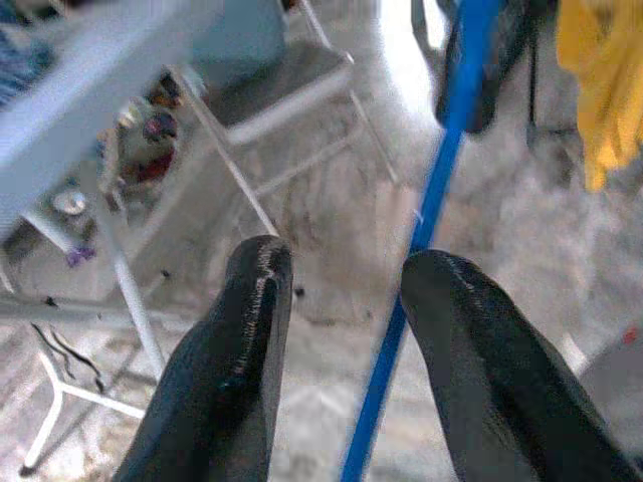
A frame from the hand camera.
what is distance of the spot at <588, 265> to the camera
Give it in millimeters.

886 mm or so.

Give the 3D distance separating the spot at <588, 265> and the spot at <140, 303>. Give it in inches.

Looks like 36.2 in.

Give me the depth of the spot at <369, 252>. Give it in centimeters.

I'd estimate 109.7 cm.

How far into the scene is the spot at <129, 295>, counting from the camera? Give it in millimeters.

Roughly 674 mm from the viewpoint.

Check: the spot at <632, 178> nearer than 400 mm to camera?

no

